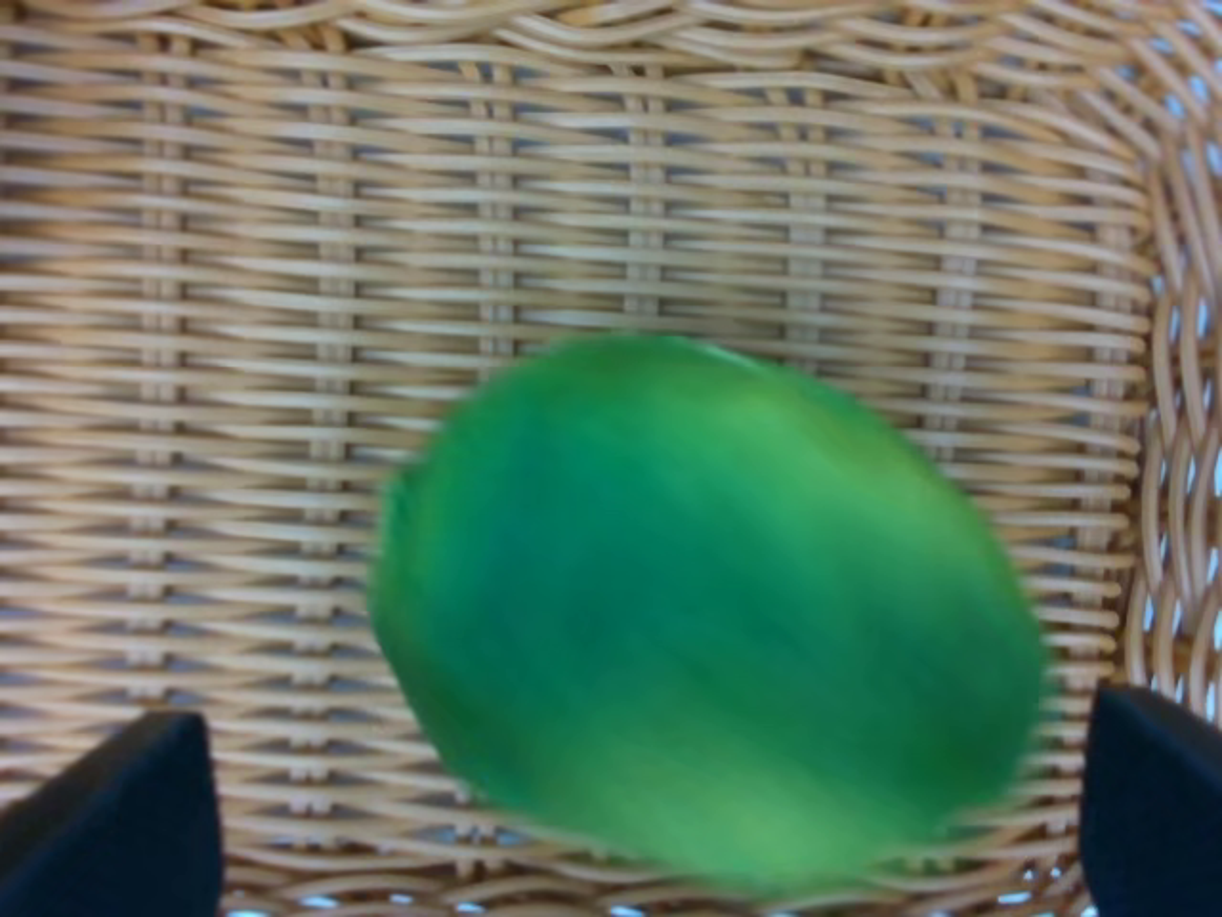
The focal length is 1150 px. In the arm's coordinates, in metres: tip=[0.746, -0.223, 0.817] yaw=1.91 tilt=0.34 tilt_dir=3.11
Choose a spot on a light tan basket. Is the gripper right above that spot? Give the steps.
Light tan basket: at (289, 285)
Spot straight below the gripper: (579, 609)
Offset right in the image ≈ -0.046 m
Offset up in the image ≈ 0.055 m
Image right, in the arm's axes = (cos(yaw), sin(yaw)) = (cos(1.91), sin(1.91)) = (-0.333, 0.943)
Image up, in the arm's axes = (-sin(yaw), cos(yaw)) = (-0.943, -0.333)
Move = offset right × image right + offset up × image up = -0.046 × (-0.333, 0.943) + 0.055 × (-0.943, -0.333) = (-0.037, -0.062) m
New position = tip + move = (0.746, -0.223) + (-0.037, -0.062) = (0.709, -0.285) m
Distance to move = √((-0.037)² + (-0.062)²) = 0.072 m
Lined up (within 0.02 m)? 0.072 ≥ 0.02, so no
